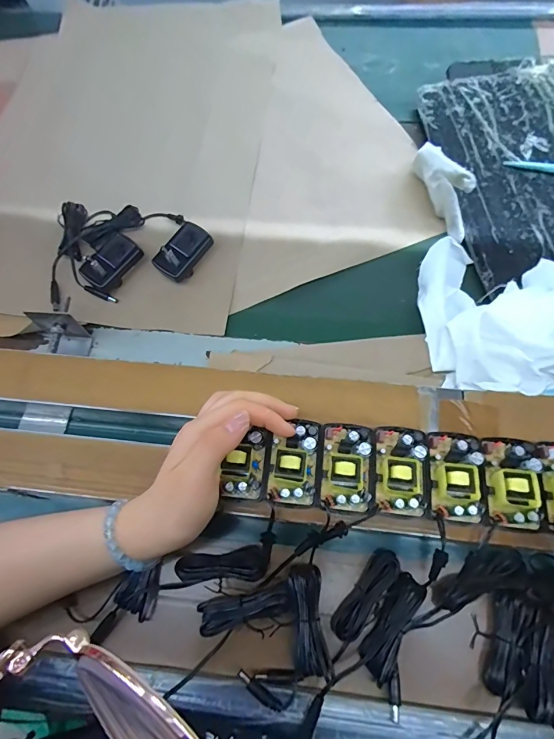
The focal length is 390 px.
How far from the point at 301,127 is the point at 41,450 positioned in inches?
20.47

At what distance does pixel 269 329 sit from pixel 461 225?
25.9 centimetres

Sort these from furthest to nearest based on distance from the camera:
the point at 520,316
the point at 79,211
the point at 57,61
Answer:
the point at 57,61 → the point at 79,211 → the point at 520,316

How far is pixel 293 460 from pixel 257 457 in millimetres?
33

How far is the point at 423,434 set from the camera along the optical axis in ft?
1.03

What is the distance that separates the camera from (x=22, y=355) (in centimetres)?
36.0

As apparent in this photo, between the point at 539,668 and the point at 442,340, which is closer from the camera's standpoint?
the point at 539,668

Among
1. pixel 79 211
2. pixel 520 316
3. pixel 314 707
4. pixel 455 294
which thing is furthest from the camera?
pixel 79 211

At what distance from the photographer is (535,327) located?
1.191 ft

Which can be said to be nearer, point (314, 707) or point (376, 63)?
point (314, 707)

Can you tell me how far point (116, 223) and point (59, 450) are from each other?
0.28 meters

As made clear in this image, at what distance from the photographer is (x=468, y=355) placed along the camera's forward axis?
1.156 feet

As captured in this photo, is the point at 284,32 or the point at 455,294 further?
the point at 284,32

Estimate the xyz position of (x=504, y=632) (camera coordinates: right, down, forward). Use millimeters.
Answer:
(178, 205, 303)

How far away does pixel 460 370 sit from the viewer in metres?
0.37

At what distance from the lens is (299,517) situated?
0.31 m

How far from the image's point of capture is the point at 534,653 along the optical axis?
29.2cm

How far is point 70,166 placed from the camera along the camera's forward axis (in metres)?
0.74

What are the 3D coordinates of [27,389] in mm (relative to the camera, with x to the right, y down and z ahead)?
(-240, 19, 374)

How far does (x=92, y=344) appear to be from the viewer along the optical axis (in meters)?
0.43

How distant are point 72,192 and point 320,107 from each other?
1.619 feet

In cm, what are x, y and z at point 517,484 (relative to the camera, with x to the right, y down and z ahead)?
(17.8, 8.5, 28.7)

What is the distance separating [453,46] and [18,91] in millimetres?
658
